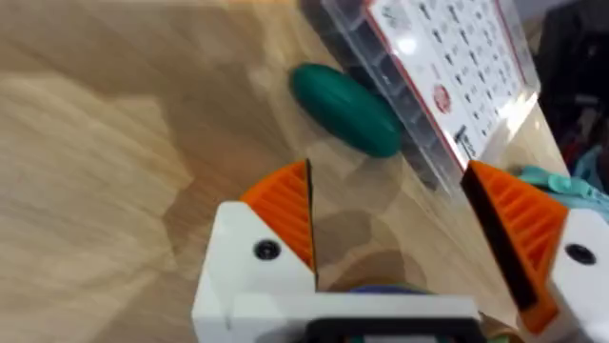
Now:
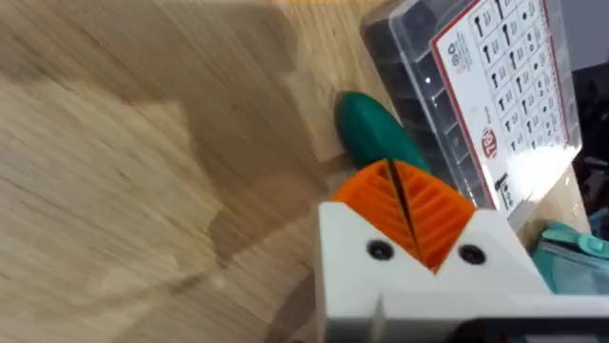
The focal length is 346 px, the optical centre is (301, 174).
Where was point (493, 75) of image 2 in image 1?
[435, 32]
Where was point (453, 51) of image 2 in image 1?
[389, 14]
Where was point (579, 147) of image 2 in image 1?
[538, 89]
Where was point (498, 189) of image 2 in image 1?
[458, 141]
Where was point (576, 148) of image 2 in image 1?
[535, 90]
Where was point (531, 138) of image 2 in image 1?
[485, 88]
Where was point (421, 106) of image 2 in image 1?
[367, 74]
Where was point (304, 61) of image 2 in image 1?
[248, 44]
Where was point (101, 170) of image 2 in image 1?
[68, 172]
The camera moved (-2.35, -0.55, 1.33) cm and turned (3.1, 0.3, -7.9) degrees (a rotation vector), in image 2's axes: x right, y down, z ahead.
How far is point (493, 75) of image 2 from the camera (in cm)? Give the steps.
Match in image 1: (435, 32)
Lens distortion: small
Corrected for the turn = (435, 32) rotated by (-3.1, -0.3, 7.9) degrees = (447, 73)
Disparity in x = 447 - 493 = -46 px
Pixels from centre = 447 - 301 = 146 px
Depth = (focal length · move right - pixels from centre · move ahead) / disparity = (346 · (-2.35) - 146 · 1.33) / (-46) = (-813.1 - 194.18) / (-46) = -1007.28 / (-46) = 21.9 cm
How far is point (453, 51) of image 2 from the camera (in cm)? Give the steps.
Match in image 1: (389, 14)
Lens distortion: small
Corrected for the turn = (389, 14) rotated by (-3.1, -0.3, 7.9) degrees = (405, 49)
Disparity in x = 405 - 453 = -48 px
Pixels from centre = 405 - 301 = 104 px
Depth = (focal length · move right - pixels from centre · move ahead) / disparity = (346 · (-2.35) - 104 · 1.33) / (-48) = (-813.1 - 138.32) / (-48) = -951.42 / (-48) = 19.8 cm
